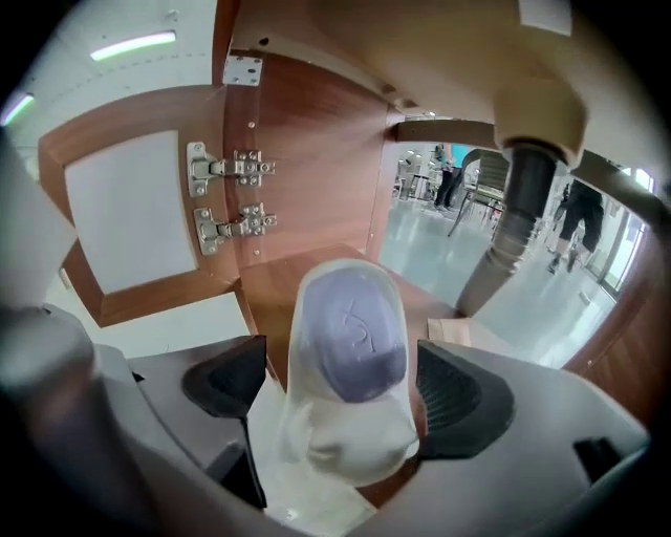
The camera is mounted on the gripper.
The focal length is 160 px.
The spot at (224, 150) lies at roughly 14 centimetres from the camera.
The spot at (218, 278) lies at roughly 20 centimetres from the camera.
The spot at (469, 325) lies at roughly 16 centimetres from the camera.
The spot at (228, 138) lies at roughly 14 centimetres from the camera.
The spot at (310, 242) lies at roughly 30 centimetres from the camera.
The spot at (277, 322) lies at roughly 16 centimetres from the camera.
